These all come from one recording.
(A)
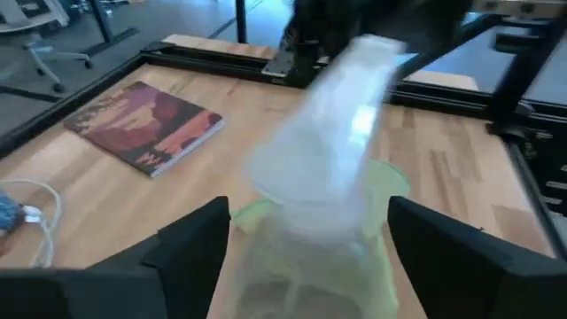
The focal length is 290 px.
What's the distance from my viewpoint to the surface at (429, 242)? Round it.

8 cm.

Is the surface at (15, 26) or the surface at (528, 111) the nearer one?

The surface at (528, 111).

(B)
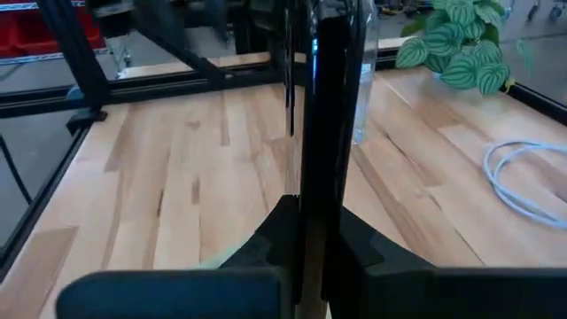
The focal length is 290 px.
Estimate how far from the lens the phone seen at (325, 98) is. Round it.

6 cm.

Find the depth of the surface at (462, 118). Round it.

47 cm.

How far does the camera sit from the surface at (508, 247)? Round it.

28 cm.

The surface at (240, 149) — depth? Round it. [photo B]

43 cm.

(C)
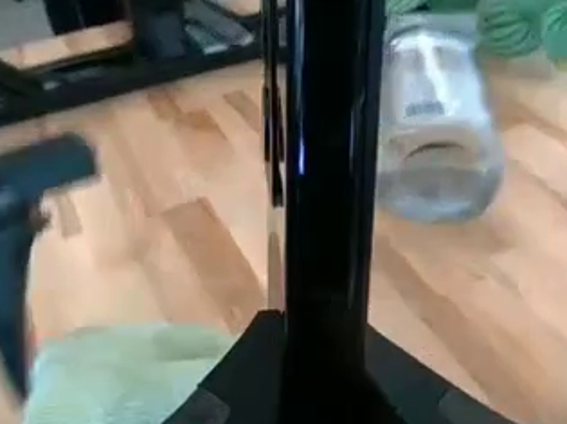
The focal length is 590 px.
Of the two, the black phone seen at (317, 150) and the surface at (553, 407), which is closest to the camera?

The black phone seen at (317, 150).

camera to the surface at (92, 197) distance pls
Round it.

45 cm.

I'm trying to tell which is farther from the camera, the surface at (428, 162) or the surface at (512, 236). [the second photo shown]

The surface at (428, 162).

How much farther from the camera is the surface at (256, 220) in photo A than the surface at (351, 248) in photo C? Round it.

28 cm.

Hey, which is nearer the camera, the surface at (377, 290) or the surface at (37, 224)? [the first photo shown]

The surface at (377, 290).

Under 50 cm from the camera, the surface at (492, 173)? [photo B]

Yes.

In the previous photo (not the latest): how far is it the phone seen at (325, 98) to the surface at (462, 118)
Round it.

50 cm.

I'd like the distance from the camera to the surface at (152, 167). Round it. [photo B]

40 cm.

